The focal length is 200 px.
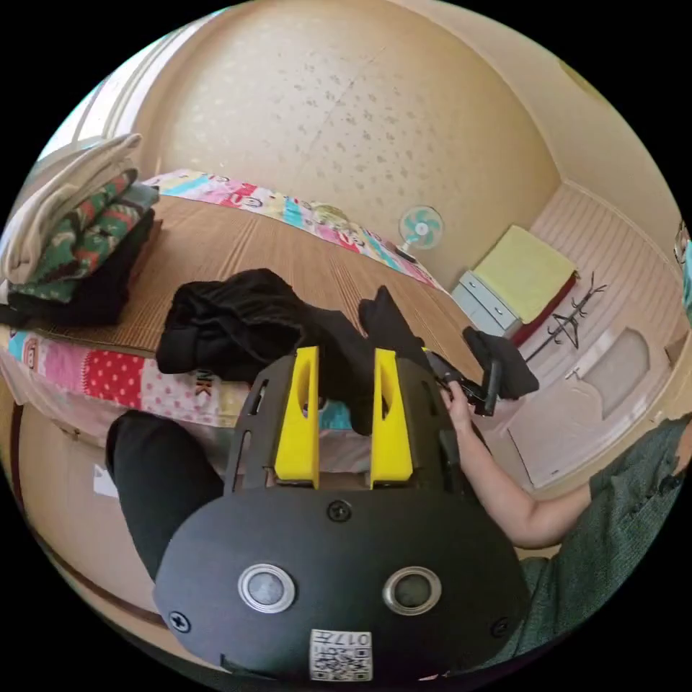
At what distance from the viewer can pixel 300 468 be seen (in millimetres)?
62

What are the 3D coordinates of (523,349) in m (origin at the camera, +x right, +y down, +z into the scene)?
(2.205, -0.044, 2.006)

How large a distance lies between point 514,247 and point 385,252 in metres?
1.902

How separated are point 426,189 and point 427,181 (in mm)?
89

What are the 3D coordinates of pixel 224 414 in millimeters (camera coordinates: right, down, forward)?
(-195, 96, 276)

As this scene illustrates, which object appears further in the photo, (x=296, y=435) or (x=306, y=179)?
(x=306, y=179)

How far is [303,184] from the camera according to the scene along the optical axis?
4.313 ft

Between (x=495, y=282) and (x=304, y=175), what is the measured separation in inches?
92.61

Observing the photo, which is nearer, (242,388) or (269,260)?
(242,388)

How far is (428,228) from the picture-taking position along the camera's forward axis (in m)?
1.484

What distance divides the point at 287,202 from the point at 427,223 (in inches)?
44.87

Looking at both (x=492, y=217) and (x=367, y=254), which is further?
(x=492, y=217)

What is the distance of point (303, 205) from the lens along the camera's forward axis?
1319 mm

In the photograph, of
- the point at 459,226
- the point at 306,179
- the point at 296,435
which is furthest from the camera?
the point at 459,226

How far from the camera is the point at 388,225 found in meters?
1.728

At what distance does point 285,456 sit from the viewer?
0.065m

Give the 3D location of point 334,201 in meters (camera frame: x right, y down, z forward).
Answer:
(-0.122, -1.311, 1.482)

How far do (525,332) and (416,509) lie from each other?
2810mm

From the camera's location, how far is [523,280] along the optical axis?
68.46 inches

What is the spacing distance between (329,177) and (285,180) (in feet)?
1.187

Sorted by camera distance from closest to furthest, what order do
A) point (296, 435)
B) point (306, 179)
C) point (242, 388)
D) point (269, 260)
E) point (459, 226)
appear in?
point (296, 435), point (242, 388), point (269, 260), point (306, 179), point (459, 226)

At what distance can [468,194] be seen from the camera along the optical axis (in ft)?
5.017

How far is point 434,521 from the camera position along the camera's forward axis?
0.139 feet
